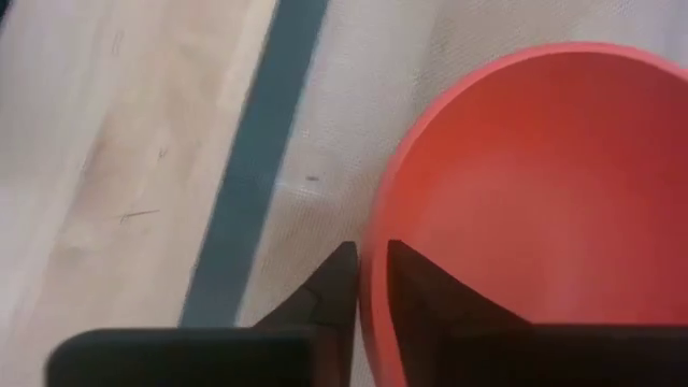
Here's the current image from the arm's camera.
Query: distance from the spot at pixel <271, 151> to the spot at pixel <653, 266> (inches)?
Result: 7 inches.
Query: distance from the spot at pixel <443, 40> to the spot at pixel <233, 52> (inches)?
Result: 4 inches.
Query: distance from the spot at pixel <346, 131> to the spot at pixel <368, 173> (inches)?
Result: 1 inch.
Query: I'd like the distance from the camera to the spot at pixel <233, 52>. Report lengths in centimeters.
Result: 17 centimeters.
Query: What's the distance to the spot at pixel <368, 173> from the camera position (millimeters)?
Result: 169 millimeters.
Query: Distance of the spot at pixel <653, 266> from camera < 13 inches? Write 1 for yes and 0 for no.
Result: 1
